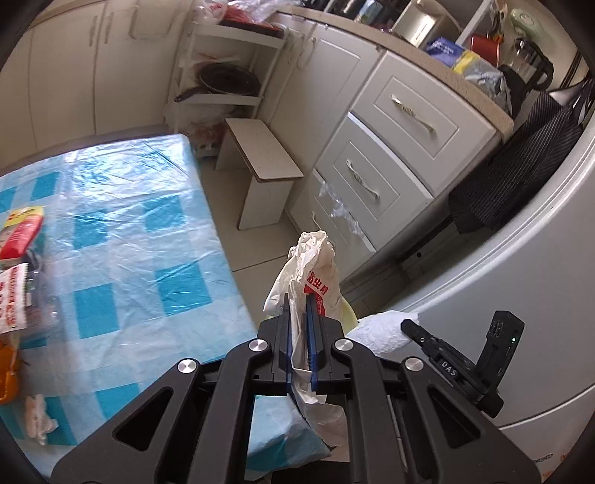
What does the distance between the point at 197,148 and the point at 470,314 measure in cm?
104.3

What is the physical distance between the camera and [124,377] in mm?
143

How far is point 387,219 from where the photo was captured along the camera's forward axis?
543mm

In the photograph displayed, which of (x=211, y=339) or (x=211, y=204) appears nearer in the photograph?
(x=211, y=339)

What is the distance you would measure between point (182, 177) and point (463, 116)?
0.535m

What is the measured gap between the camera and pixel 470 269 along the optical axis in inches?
12.67

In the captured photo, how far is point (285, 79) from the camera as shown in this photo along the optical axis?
0.704 metres

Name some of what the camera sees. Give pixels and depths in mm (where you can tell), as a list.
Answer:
- yellow bin [349, 317]
- big white appliance [539, 298]
- red packet [22, 235]
- bench [265, 150]: 734 mm
- crumpled tissue [37, 417]
- white plastic bag [316, 268]

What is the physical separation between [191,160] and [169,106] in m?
0.733

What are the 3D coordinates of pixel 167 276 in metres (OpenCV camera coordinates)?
(-0.143, 0.038, 0.224)

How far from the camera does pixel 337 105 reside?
0.574 meters

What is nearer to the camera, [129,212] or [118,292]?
[118,292]

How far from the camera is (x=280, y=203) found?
2.699 feet

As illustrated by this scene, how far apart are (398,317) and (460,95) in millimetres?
450

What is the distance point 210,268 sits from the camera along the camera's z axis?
0.822ft

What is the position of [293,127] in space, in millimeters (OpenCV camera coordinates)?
(-7, -406, 742)

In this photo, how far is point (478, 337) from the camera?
0.930ft

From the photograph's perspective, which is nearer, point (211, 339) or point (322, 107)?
point (211, 339)
